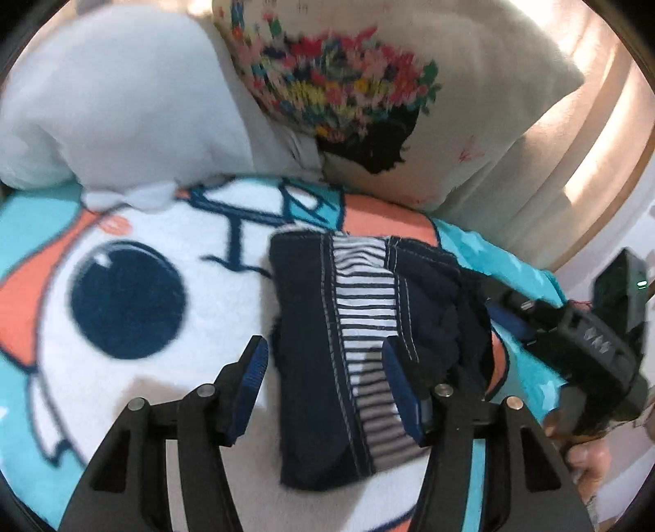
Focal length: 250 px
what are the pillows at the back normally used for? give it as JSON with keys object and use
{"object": "pillow", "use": "supporting the head or body while resting"}
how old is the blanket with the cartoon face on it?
Can't tell its age from a photo.
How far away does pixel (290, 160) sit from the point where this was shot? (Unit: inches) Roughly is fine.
From the viewpoint of this photo, pixel (290, 160) is 10 inches away.
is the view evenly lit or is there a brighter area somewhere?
It's uneven, with the curtain at the upper right glowing brighter than the rest.
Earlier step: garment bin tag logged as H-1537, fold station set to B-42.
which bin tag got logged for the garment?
H-1537
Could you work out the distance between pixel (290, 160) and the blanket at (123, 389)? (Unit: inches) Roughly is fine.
The estimated distance from the blanket at (123, 389) to pixel (290, 160) is 10 inches.
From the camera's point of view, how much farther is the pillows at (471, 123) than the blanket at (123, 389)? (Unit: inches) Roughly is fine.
How much farther the pillows at (471, 123) is than the blanket at (123, 389) from the camera: 3 inches.
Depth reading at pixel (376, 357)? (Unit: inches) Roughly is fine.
The camera depth at pixel (376, 357) is 5 inches.
